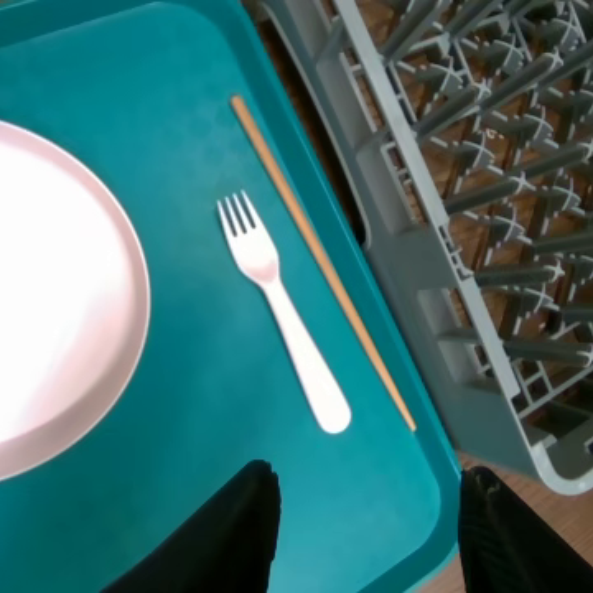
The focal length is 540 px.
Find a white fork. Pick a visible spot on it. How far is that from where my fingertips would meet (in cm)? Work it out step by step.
Where the fingertips would meet: pixel (365, 487), depth ≈ 9.5 cm
White fork: pixel (254, 249), depth ≈ 32.1 cm
Ahead = object depth − fingertip depth = 32.1 − 9.5 = 22.6 cm
Right of the fingertips ≈ -6.8 cm
Down from the fingertips ≈ -6.3 cm
Straight-line distance = √(ahead² + right² + down²) = √(22.6² + (-6.8)² + (-6.3)²) = 24.4 cm
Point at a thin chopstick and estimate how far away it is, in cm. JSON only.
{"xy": [239, 106], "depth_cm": 32.1}
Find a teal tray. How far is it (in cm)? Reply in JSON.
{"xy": [111, 73], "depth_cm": 30.3}
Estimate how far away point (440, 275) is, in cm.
27.6
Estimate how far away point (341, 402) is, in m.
0.34
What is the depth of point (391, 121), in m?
0.25
